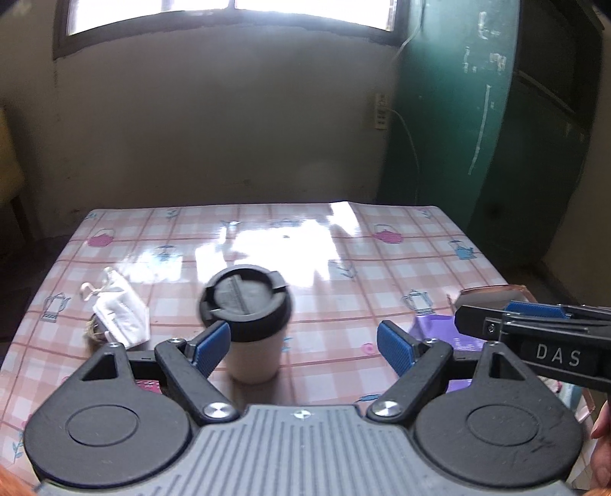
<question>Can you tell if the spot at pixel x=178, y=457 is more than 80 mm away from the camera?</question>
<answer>No</answer>
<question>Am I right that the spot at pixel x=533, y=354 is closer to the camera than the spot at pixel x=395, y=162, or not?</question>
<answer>Yes</answer>
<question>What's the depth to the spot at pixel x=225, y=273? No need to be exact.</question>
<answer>263 mm</answer>
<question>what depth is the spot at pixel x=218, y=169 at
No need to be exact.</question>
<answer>1088 mm</answer>
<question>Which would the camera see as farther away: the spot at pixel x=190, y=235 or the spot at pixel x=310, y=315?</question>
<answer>The spot at pixel x=190, y=235</answer>
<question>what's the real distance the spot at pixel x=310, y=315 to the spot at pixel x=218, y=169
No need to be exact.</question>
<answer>903 mm</answer>
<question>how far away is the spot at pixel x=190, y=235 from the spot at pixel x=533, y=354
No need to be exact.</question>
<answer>529 mm</answer>
